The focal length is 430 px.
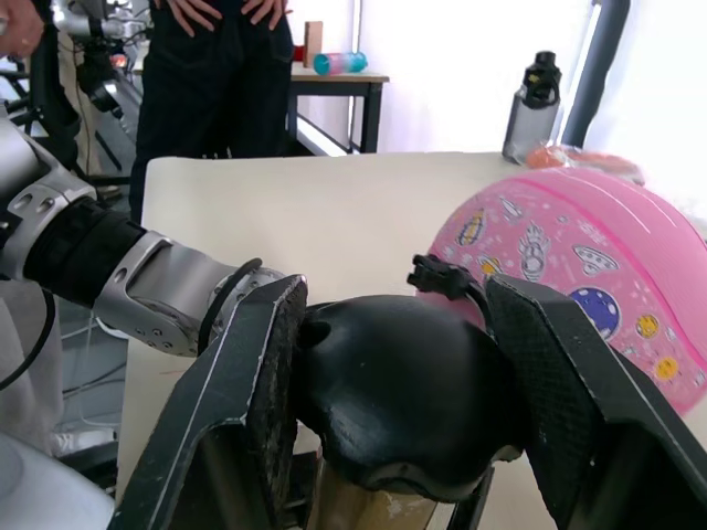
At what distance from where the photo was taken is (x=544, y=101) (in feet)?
2.60

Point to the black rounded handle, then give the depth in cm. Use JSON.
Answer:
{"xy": [400, 413], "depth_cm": 6.7}

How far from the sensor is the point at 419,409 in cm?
6.7

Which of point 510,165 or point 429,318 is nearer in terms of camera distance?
point 429,318

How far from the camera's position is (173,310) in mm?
244

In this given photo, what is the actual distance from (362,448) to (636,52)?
1058mm

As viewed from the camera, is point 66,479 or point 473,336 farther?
point 66,479

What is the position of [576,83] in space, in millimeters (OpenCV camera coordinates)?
(498, -393, 951)

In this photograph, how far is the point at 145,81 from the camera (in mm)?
1225

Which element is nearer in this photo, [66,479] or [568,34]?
[66,479]

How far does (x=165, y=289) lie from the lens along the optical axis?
24.8 centimetres

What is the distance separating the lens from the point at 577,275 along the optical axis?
19.2 centimetres

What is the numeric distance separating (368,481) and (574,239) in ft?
0.56

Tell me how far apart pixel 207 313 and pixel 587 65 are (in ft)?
3.27

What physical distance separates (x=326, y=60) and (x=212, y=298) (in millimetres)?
1463

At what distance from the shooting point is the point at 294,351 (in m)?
0.08

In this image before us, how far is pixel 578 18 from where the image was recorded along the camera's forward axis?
3.112ft

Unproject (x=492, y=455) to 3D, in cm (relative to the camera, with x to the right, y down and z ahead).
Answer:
(2.2, 3.1, 6.8)
